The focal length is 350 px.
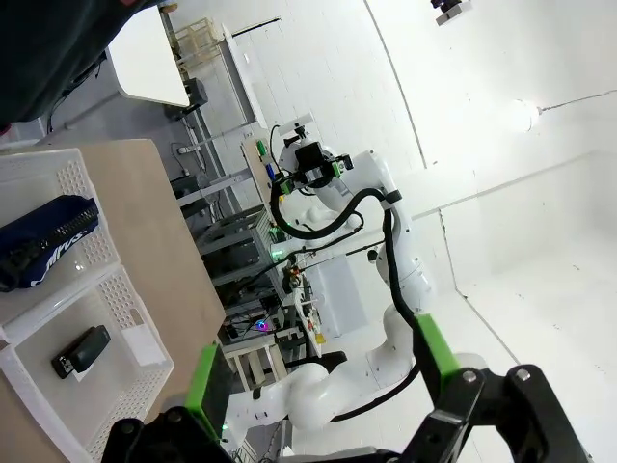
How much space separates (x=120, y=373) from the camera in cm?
55.6

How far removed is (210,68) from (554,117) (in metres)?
4.007

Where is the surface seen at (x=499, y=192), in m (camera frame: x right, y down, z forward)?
(2.176, -0.513, 3.405)

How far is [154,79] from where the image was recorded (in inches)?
41.98

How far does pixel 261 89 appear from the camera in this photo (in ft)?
11.147

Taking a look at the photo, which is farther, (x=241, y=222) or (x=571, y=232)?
(x=571, y=232)

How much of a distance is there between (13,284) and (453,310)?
11.782 ft

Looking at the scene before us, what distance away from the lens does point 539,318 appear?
2.573 meters

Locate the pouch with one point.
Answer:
(42, 242)

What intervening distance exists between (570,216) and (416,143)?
2.187 meters

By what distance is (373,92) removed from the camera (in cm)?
331.6

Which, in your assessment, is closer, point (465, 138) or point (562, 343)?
point (562, 343)

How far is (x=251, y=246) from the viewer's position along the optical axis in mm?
2372

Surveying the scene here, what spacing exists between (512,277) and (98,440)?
3912mm

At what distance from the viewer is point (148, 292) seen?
696mm

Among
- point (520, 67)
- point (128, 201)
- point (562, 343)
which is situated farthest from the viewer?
point (520, 67)

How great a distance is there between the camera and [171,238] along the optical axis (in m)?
0.877

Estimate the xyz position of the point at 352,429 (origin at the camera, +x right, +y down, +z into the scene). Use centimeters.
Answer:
(39.0, 146.8, 240.9)
